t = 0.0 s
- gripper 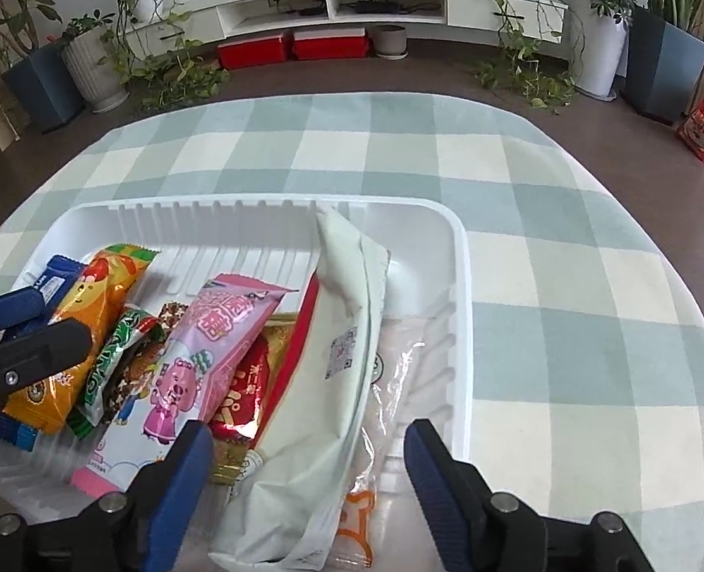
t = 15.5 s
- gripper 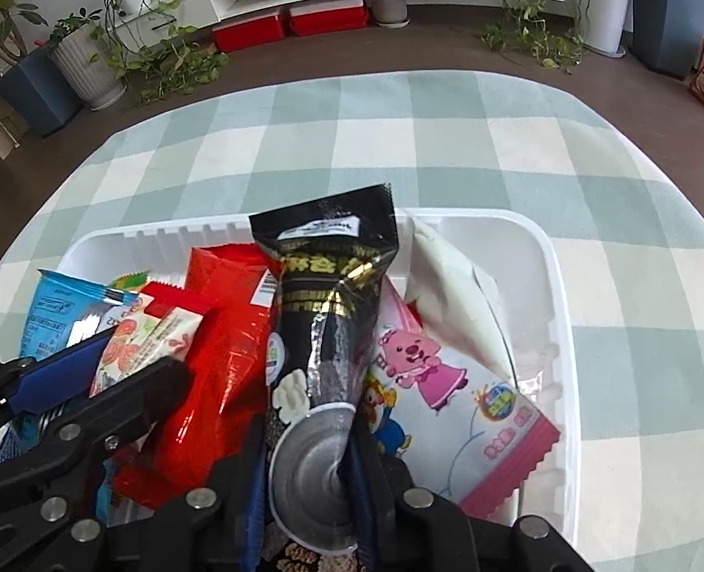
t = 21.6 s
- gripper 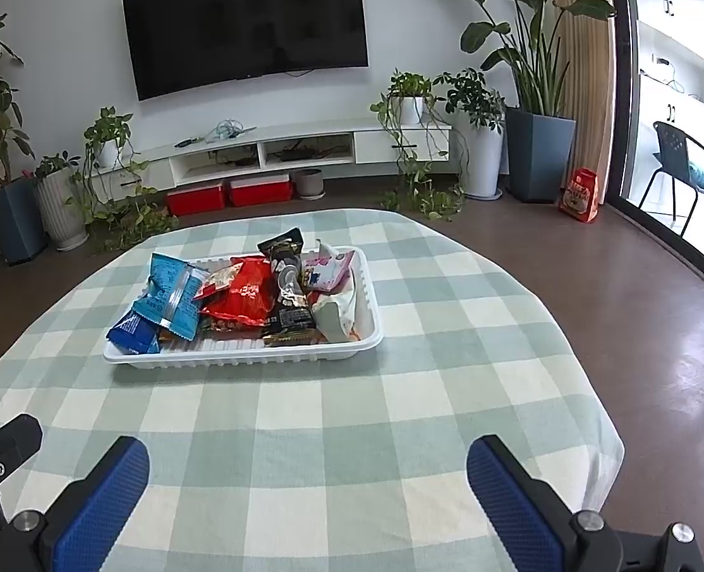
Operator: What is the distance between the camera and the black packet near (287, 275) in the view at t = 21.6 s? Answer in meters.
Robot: About 0.399 m from the camera.
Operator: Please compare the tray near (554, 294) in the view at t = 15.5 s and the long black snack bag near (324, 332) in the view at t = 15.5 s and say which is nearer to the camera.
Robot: The long black snack bag is closest.
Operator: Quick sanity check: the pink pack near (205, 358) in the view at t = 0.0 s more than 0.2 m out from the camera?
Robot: no
